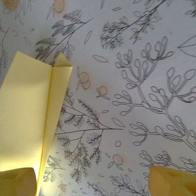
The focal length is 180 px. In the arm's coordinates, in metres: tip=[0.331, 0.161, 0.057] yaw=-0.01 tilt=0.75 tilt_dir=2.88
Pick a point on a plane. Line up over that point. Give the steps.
Plane: at (22, 122)
Where the gripper would land: (133, 145)
Offset right in the picture ≈ -0.096 m
Offset up in the picture ≈ 0.004 m
Picture right, in the arm's axes = (cos(yaw), sin(yaw)) = (cos(-0.01), sin(-0.01)) = (1.000, -0.010)
Picture up, in the arm's axes = (-sin(yaw), cos(yaw)) = (0.010, 1.000)
Move = offset right × picture right + offset up × picture up = -0.096 × (1.000, -0.010) + 0.004 × (0.010, 1.000) = (-0.096, 0.005) m
New position = tip + move = (0.331, 0.161) + (-0.096, 0.005) = (0.235, 0.166) m
Length of the move = √((-0.096)² + 0.005²) = 0.096 m
Lined up before moving (within 0.02 m)? 0.096 ≥ 0.02, so no
